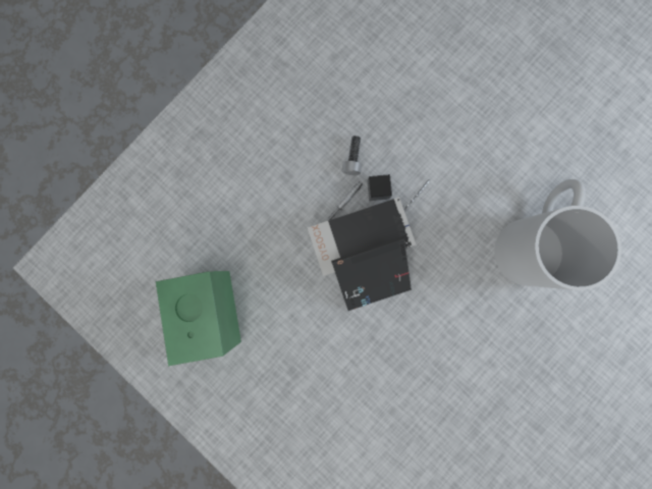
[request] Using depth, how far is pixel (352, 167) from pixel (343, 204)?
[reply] 44 millimetres.
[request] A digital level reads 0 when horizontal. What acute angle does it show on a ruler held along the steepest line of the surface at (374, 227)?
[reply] 0 deg.
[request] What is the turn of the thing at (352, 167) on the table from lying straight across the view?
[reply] 81 deg.
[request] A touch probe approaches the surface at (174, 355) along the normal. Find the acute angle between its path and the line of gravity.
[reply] 0 deg.
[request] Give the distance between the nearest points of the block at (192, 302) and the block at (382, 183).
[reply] 188 millimetres.
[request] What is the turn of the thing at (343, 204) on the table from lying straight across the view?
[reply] 49 deg.
